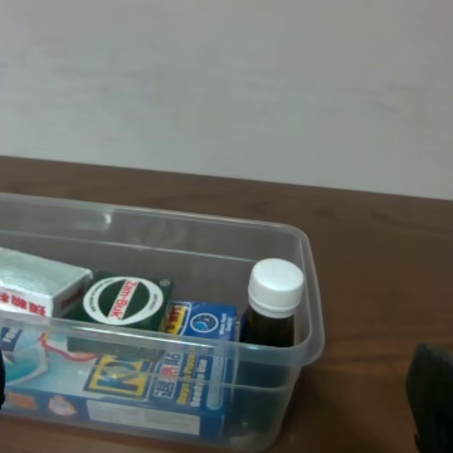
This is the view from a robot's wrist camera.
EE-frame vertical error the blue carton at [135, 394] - Down 5 in.
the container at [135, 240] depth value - 13 in.
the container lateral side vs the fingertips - Left.
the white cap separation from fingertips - 5 in.
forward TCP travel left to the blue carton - 4 in.
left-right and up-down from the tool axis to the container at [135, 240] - Left 2 in, down 3 in.
